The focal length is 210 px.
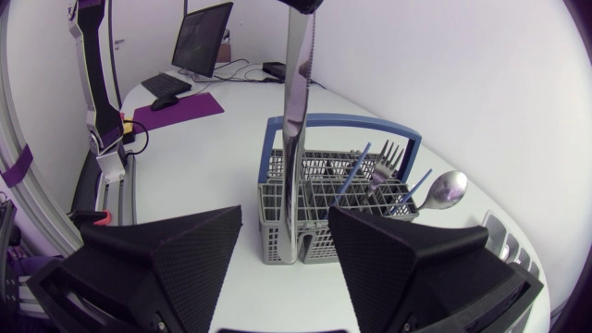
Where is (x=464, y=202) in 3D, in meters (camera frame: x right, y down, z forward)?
(0.506, 0.132, 0.431)

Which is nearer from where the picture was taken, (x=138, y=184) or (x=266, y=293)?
(x=266, y=293)

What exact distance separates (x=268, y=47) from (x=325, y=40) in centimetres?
62.7

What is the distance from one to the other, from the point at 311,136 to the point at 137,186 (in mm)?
499

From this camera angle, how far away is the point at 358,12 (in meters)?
0.727

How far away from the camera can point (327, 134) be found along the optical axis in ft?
2.134

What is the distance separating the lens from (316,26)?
96.4cm

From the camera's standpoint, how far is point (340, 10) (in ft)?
2.619

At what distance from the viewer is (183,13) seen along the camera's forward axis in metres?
1.951

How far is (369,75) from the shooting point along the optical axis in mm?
807

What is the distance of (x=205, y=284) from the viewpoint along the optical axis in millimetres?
66

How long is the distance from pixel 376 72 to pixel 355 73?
4.69 inches

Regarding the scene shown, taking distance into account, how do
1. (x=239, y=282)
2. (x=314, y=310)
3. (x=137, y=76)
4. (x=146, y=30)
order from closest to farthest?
(x=314, y=310)
(x=239, y=282)
(x=146, y=30)
(x=137, y=76)

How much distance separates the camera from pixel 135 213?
325mm

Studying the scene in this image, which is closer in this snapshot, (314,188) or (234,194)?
(314,188)

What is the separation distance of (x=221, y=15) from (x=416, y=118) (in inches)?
37.67

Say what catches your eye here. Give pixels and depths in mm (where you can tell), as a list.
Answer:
- fork (388, 158)
- basket (324, 208)
- spoon (446, 190): 204 mm
- knife (296, 121)

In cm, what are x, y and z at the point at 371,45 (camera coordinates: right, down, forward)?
(35.2, -46.3, 74.6)
